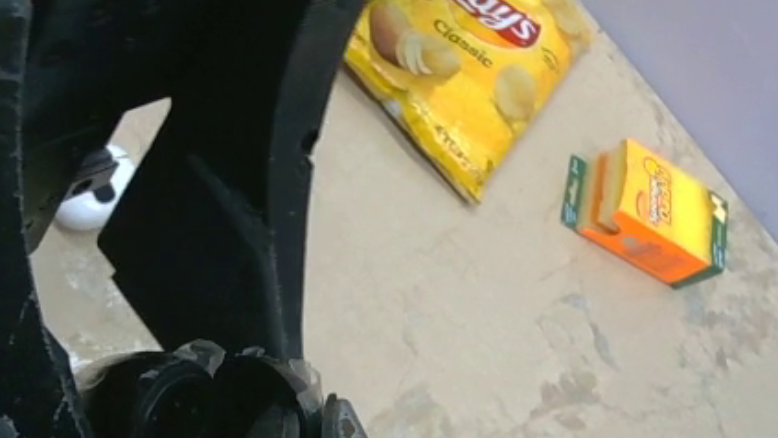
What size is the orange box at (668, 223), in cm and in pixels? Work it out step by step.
True size ≈ 14.4 cm
Opposite edges: (570, 165), (725, 257)
Size in pixels = √((725 - 570)² + (257 - 165)²) = 180 px
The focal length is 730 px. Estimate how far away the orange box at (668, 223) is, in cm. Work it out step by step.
Distance = focal length × true size / size in pixels = 730 × 14.4 / 180 = 58.4 cm
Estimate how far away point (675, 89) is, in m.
0.665
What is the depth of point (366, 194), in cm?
50.7
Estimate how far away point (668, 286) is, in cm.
61.6
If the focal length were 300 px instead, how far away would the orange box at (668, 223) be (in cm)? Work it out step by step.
Distance = focal length × true size / size in pixels = 300 × 14.4 / 180 = 24.0 cm
